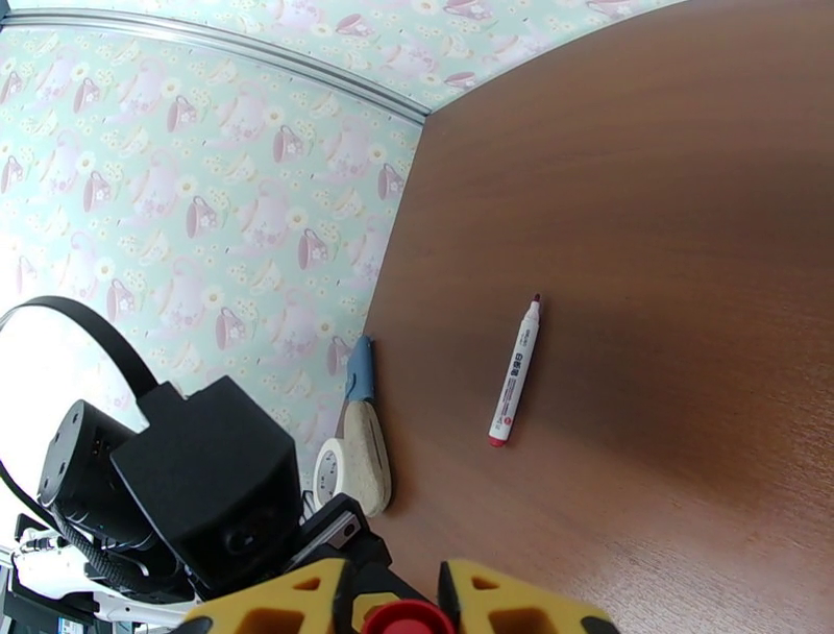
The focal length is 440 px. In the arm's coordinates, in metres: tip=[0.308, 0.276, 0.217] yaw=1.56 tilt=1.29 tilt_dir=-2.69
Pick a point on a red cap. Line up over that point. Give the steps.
Red cap: at (400, 617)
Going straight down, the gripper lands at: (712, 533)
Offset right in the picture: about 0.009 m, after correcting for the viewing angle (in raw pixels, the point is left of the landing spot)
Offset up in the picture: about -0.012 m
Picture right, in the arm's axes = (cos(yaw), sin(yaw)) = (cos(1.56), sin(1.56)) = (0.011, 1.000)
Picture up, in the arm's axes = (-sin(yaw), cos(yaw)) = (-1.000, 0.011)
Move = offset right * picture right + offset up * picture up = 0.009 * (0.011, 1.000) + (-0.012) * (-1.000, 0.011) = (0.012, 0.009) m
New position = tip + move = (0.308, 0.276) + (0.012, 0.009) = (0.320, 0.285) m
Distance to move = sqrt(0.012^2 + 0.009^2) = 0.015 m
Lined up before moving (within 0.02 m)? 0.015 < 0.02, so yes
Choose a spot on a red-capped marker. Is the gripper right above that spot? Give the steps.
Red-capped marker: at (519, 362)
Going straight down, the gripper lands at: (712, 533)
Offset right in the picture: about -0.123 m
Offset up in the picture: about 0.168 m
Picture right, in the arm's axes = (cos(yaw), sin(yaw)) = (cos(1.56), sin(1.56)) = (0.011, 1.000)
Picture up, in the arm's axes = (-sin(yaw), cos(yaw)) = (-1.000, 0.011)
Move = offset right * picture right + offset up * picture up = -0.123 * (0.011, 1.000) + 0.168 * (-1.000, 0.011) = (-0.169, -0.121) m
New position = tip + move = (0.308, 0.276) + (-0.169, -0.121) = (0.139, 0.155) m
Distance to move = sqrt((-0.169)^2 + (-0.121)^2) = 0.208 m
Lined up (within 0.02 m)? 0.208 >= 0.02, so no
